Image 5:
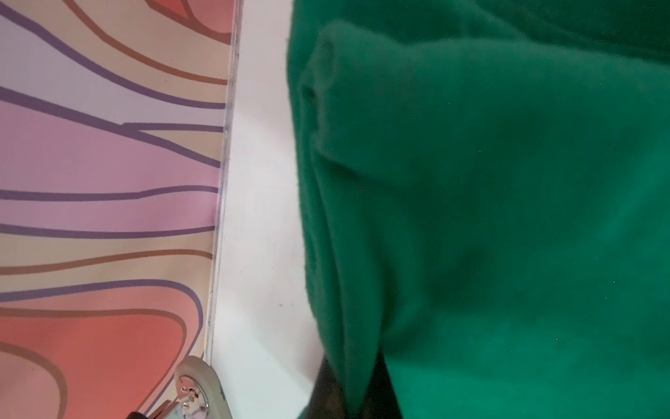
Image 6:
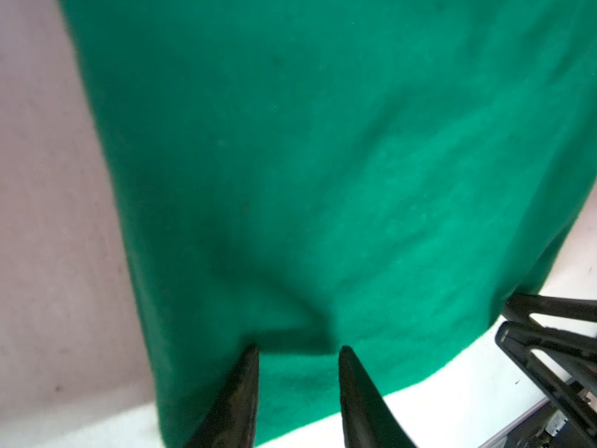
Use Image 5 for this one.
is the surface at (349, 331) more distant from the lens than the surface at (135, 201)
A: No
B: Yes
A
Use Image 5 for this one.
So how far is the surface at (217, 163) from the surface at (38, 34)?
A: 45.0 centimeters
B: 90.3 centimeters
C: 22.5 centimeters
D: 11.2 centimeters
D
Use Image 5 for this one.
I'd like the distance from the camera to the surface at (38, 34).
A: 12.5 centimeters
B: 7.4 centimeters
A
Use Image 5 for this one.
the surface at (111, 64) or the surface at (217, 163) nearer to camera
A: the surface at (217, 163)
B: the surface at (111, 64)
B
